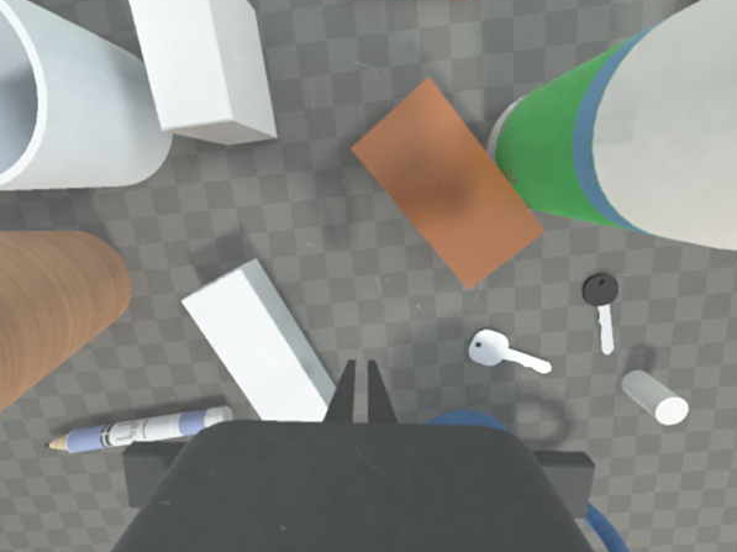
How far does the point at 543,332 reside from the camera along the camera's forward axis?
22.9 cm

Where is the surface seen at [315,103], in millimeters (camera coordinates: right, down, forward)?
(-29, -95, 195)

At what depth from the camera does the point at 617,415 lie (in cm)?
24.4

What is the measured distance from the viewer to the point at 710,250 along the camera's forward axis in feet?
0.70

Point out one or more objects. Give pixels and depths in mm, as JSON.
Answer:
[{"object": "cup", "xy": [36, 308], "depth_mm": 153}, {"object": "key", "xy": [500, 350], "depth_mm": 229}, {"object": "bottle", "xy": [652, 130], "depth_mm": 84}, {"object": "box", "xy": [201, 56], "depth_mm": 130}, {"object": "marker", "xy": [141, 430], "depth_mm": 238}, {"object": "block", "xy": [447, 185], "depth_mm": 175}]

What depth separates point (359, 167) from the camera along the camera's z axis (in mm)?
204

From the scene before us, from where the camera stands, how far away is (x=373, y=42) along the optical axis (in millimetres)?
187

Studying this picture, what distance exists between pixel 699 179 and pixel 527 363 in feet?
0.56

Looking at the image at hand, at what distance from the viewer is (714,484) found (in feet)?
0.84

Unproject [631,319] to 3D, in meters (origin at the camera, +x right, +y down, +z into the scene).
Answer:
(0.163, 0.026, 0.225)

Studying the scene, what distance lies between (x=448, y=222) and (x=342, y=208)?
0.211ft

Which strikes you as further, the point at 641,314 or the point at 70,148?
the point at 641,314

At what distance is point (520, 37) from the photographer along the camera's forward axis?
7.29 inches

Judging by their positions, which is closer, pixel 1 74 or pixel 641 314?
pixel 1 74

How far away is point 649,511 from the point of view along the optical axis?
264mm

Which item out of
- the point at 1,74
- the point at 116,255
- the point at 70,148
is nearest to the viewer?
the point at 70,148

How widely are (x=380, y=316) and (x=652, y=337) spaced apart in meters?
0.17

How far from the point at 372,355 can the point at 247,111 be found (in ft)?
0.51
